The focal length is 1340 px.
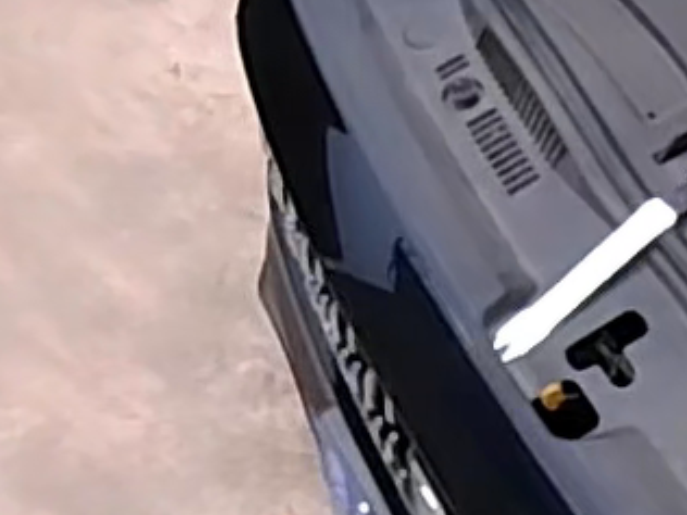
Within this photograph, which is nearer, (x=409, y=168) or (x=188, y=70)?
(x=409, y=168)

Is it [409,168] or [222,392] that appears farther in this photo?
[222,392]

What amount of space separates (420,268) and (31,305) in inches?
41.51

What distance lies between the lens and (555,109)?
3.528 feet

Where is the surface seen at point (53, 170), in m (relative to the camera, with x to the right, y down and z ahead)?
(-0.448, -0.136, 2.122)

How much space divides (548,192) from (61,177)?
1210mm

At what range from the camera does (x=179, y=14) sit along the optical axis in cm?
233.5

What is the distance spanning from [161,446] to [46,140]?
0.600 m

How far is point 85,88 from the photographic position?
2.230 meters

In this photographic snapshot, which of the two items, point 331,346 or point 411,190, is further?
point 331,346

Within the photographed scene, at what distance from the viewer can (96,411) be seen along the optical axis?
6.091 feet

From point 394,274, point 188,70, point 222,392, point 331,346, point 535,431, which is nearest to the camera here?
point 535,431

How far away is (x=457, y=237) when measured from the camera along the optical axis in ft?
3.457

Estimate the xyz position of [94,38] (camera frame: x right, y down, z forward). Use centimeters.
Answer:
(-42.1, -37.4, 230.5)

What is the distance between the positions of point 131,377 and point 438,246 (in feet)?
3.078

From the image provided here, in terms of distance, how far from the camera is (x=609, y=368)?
0.972 metres

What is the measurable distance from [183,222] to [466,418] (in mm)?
1134

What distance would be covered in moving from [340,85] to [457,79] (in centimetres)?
10.3

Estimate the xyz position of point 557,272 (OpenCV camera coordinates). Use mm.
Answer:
(164, 12, 1019)

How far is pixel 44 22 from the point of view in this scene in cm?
233.8

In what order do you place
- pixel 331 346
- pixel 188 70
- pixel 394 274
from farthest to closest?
pixel 188 70 > pixel 331 346 > pixel 394 274

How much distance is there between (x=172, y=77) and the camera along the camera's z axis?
2.246 metres

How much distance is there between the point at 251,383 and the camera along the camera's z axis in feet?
6.202
